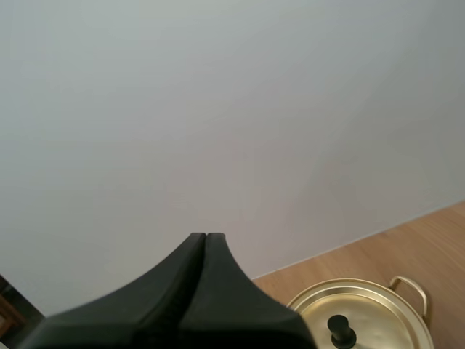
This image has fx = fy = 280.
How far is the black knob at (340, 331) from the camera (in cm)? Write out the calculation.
Actual size ≈ 2.3 cm
Endpoints: (331, 335), (351, 328)
Size in pixels = sqrt((351 - 331)^2 + (335 - 328)^2) = 21 px
Depth = focal length * actual size / size in pixels = 280 * 2.3 / 21 = 30.7 cm
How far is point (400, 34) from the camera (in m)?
0.402
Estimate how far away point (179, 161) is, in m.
0.448
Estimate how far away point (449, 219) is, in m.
0.492
